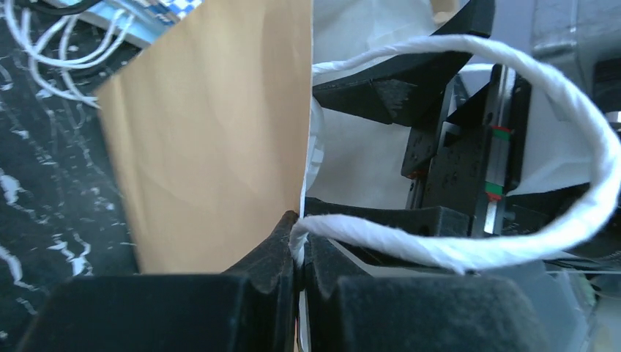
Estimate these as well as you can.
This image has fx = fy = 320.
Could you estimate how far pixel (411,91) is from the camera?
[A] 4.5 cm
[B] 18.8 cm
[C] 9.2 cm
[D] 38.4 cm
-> B
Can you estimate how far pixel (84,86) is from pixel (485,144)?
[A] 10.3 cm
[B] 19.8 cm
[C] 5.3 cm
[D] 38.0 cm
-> D
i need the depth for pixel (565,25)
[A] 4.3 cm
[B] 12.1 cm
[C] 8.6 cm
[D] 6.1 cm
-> C
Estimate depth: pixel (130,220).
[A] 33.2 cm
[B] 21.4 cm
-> A
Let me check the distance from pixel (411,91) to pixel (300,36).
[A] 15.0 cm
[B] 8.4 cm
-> B
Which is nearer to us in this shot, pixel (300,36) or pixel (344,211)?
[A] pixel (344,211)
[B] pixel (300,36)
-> B
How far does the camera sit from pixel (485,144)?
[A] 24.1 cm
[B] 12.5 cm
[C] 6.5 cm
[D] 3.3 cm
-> B
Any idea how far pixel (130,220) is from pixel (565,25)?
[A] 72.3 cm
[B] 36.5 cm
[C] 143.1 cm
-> B
